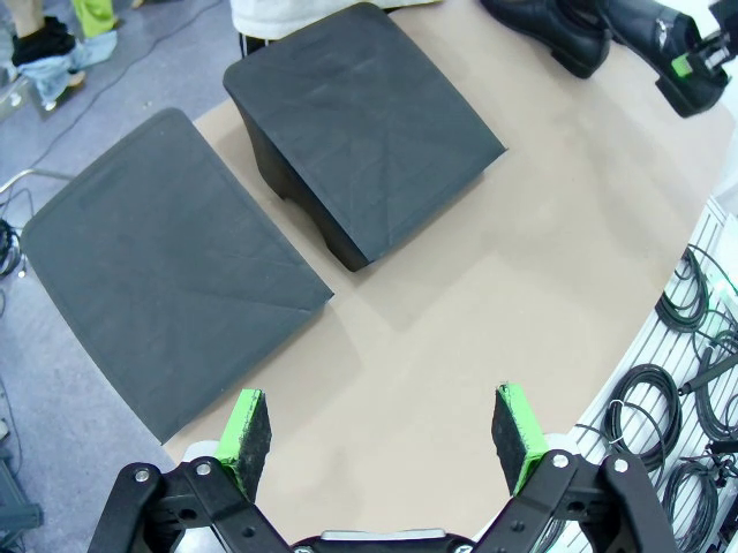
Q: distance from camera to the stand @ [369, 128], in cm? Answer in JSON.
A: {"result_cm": 41}
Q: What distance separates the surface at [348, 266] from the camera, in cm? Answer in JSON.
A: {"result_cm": 44}
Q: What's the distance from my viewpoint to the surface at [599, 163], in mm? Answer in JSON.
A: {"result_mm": 532}
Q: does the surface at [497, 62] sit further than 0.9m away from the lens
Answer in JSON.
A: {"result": false}
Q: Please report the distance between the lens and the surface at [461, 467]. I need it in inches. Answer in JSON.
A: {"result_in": 16}
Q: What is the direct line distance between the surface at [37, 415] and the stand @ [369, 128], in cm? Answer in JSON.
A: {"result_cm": 158}
